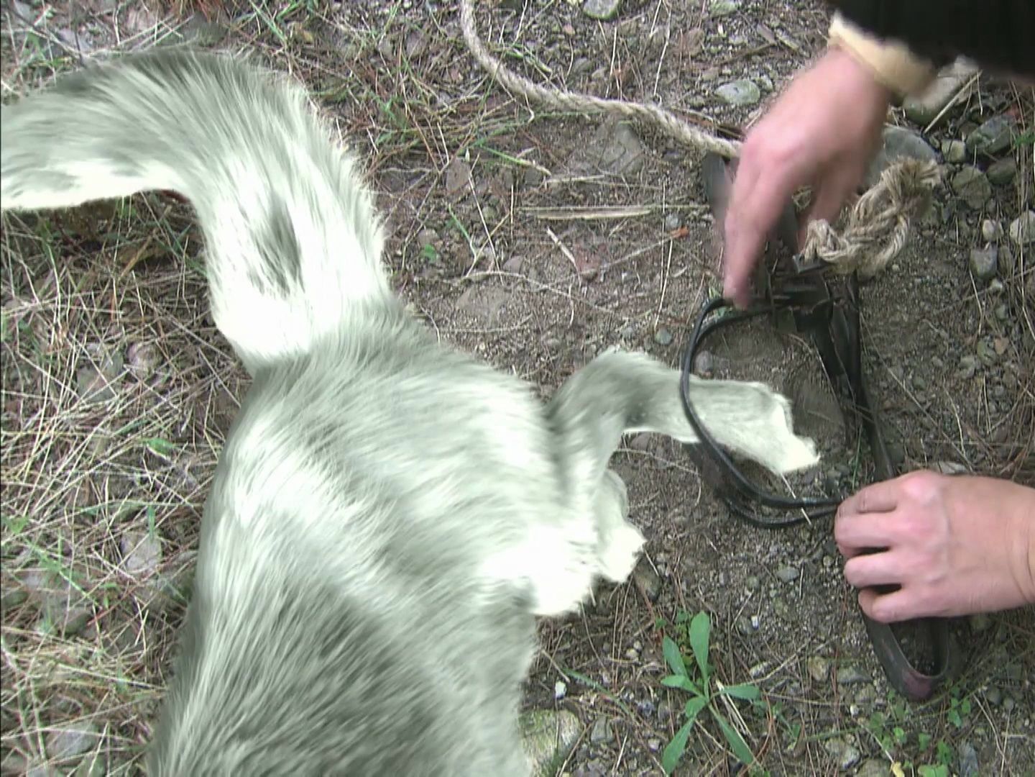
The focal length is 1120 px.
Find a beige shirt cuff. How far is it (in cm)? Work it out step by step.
Pixel: (883, 58)
Edge pixels: (830, 25), (928, 85)
Size in the image = √((928 - 830)² + (85 - 25)²) = 115 px
Real size ≈ 7.1 cm
Depth = focal length · real size / size in the image = 1120 · 7.1 / 115 = 69.1 cm
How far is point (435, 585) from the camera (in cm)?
65.6
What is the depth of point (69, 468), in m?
0.555
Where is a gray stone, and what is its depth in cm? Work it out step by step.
Pixel: (898, 151)
Edge pixels: (867, 171), (923, 139)
Size in the image = √((923 - 867)² + (171 - 139)²) = 64 px
Real size ≈ 5.0 cm
Depth = focal length · real size / size in the image = 1120 · 5.0 / 64 = 87.5 cm
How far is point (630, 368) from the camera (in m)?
0.742
